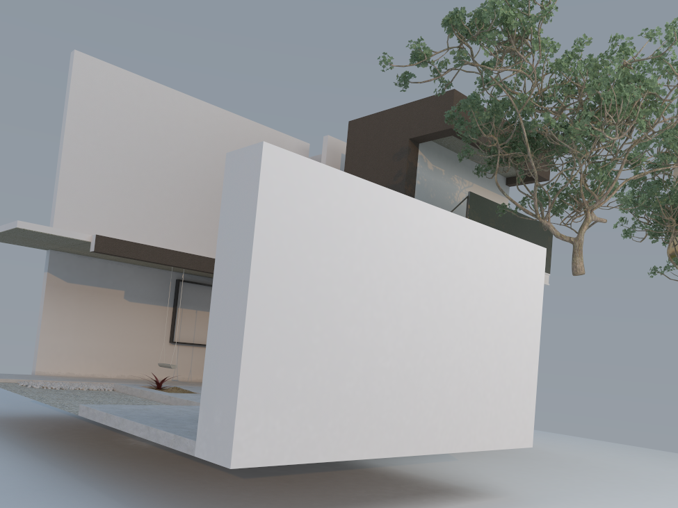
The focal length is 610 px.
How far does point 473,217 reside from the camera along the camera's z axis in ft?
37.5

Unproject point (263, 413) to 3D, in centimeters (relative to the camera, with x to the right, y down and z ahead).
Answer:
(-55, 116, 440)

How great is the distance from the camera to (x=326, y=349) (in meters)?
4.86

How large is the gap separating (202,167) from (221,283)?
8.79 m

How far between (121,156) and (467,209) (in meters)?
6.53

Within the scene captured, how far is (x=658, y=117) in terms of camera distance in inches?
334

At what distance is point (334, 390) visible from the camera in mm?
4892

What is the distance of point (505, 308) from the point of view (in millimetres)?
6713

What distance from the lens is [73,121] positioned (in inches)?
441

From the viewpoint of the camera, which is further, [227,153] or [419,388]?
[419,388]

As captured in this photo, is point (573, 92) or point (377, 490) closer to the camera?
point (377, 490)

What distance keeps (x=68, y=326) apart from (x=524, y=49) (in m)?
8.65

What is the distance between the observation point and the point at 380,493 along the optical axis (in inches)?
262

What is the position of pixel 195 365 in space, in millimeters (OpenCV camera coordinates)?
(-2977, 2307, 12516)

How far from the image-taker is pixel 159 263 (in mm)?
10026

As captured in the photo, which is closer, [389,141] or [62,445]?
[62,445]

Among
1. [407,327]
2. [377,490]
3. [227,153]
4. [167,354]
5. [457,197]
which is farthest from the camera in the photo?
[457,197]

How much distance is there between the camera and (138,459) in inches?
289

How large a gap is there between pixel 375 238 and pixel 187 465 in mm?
3943

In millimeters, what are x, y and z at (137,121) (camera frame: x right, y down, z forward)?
(-3862, -2515, 12055)

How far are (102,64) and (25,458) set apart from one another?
7596mm

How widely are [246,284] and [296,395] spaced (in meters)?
0.95

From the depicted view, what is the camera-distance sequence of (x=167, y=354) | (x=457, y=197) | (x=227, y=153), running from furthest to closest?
(x=457, y=197) → (x=167, y=354) → (x=227, y=153)
